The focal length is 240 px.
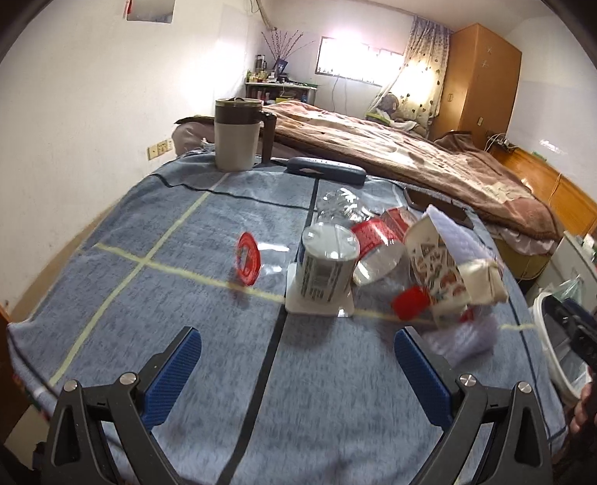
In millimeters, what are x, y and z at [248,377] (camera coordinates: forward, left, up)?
(142, 35, -92)

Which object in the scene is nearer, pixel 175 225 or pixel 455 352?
pixel 455 352

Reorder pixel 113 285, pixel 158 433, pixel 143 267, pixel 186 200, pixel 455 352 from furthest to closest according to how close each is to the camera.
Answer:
1. pixel 186 200
2. pixel 143 267
3. pixel 113 285
4. pixel 455 352
5. pixel 158 433

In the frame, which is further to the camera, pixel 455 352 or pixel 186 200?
pixel 186 200

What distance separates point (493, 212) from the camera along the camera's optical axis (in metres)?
0.698

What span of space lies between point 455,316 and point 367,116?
265.5 cm

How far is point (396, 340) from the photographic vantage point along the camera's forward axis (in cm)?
10.2

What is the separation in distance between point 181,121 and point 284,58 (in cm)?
231.8

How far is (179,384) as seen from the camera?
7.5 cm

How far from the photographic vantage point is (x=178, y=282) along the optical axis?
19.7cm

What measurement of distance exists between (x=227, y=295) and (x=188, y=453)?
0.134 meters

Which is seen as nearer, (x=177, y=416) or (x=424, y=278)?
(x=177, y=416)

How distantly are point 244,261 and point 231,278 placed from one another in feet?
0.073

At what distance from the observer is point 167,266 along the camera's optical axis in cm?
21.0

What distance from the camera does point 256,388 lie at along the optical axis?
136mm

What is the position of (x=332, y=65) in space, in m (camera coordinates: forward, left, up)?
(2.180, -0.389, 2.068)

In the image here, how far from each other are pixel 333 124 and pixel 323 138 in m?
0.415

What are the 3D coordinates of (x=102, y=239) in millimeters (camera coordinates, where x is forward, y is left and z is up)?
(219, 240, 10)

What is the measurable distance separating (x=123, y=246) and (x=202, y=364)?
0.172 metres

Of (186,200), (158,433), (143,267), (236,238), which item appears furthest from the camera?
(186,200)

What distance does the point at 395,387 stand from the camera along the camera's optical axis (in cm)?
14.5

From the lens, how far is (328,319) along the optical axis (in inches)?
7.56

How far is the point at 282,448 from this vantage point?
0.340ft
